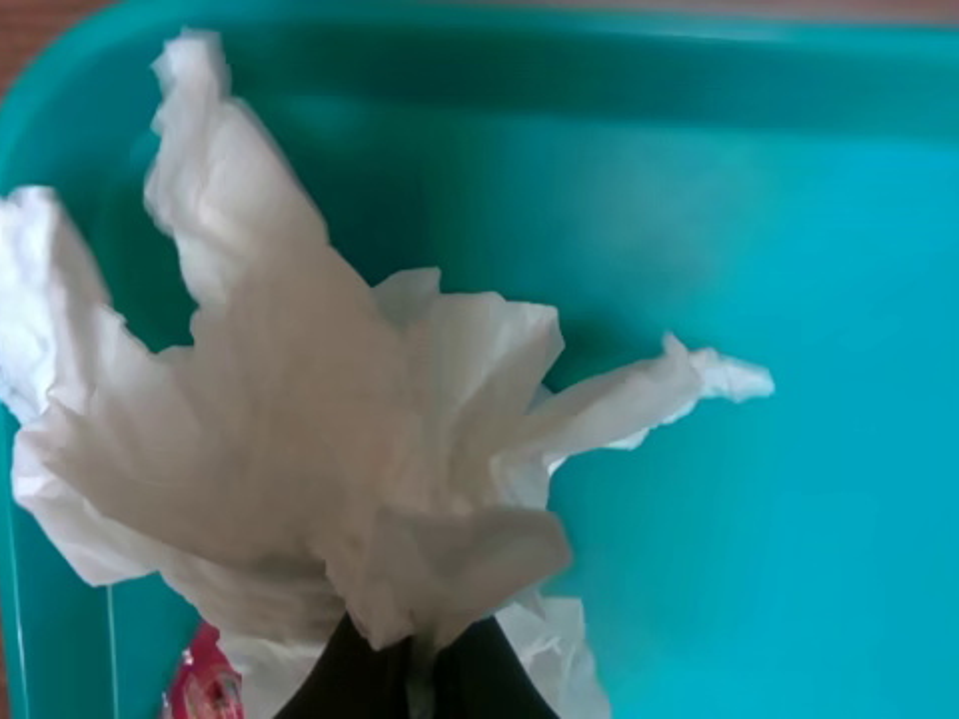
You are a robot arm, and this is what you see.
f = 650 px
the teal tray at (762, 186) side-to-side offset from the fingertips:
right 6.2 cm
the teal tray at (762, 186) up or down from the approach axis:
up
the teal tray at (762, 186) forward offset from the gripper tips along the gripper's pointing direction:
4.6 cm
